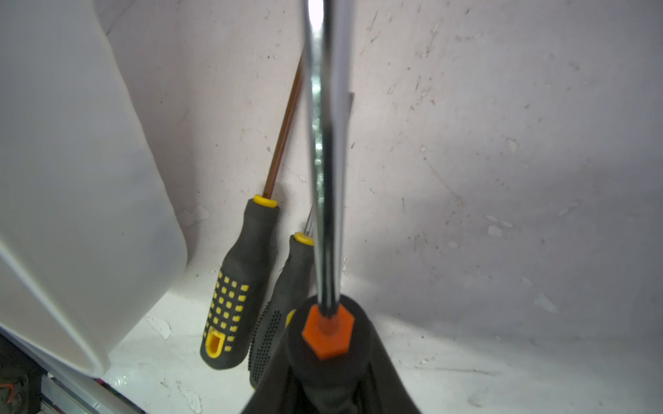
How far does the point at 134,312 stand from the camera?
0.116 metres

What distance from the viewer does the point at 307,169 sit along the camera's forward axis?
0.430 ft

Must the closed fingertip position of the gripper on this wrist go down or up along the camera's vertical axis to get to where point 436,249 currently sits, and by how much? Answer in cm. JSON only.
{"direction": "up", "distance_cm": 3.0}

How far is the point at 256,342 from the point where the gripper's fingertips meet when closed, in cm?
5.1

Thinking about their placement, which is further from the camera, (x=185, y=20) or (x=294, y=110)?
(x=185, y=20)

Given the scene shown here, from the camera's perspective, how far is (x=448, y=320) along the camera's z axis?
113 mm

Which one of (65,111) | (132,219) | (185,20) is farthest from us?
(185,20)

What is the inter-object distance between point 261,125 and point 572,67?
0.145m

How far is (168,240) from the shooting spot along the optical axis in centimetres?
13.2

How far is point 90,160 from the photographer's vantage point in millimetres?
92

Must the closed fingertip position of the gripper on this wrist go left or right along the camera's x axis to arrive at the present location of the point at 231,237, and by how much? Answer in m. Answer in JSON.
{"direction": "left", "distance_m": 0.064}

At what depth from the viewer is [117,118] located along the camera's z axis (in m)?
0.102

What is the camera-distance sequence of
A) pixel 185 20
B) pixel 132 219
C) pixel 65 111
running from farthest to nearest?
pixel 185 20 → pixel 132 219 → pixel 65 111

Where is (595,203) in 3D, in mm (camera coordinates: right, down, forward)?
(108, 0, 93)

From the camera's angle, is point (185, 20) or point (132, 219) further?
point (185, 20)

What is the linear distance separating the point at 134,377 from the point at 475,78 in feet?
1.026

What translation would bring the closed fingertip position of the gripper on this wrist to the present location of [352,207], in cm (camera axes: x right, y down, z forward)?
(1.3, -4.9, 2.9)

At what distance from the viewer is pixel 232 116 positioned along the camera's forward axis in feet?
0.472

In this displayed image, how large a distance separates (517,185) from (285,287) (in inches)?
4.60

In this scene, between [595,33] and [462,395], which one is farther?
[462,395]

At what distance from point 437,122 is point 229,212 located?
12.9 cm

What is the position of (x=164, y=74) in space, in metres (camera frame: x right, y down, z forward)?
(-0.111, -0.082, 0.158)

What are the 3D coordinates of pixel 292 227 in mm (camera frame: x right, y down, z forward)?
(-21, 13, 137)

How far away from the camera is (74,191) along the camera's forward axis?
0.287 ft

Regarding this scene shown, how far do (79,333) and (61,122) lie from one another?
0.075 metres

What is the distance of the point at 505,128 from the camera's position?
0.101 m

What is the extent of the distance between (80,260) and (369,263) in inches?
4.86
